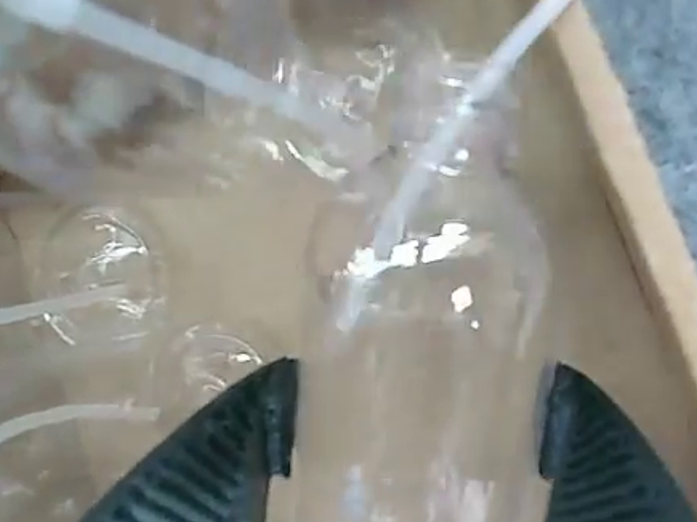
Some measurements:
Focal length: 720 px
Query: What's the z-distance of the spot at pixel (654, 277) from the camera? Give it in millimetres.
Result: Roughly 97 mm.
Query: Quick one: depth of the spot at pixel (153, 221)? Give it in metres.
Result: Roughly 0.176 m.
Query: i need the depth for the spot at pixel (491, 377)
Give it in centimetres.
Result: Roughly 13.5 cm.
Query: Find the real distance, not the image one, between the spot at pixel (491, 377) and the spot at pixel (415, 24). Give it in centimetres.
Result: Roughly 7.3 cm.
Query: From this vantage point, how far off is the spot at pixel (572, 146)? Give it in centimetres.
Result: Roughly 13.8 cm.
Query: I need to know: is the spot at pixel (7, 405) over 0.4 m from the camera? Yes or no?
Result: No.
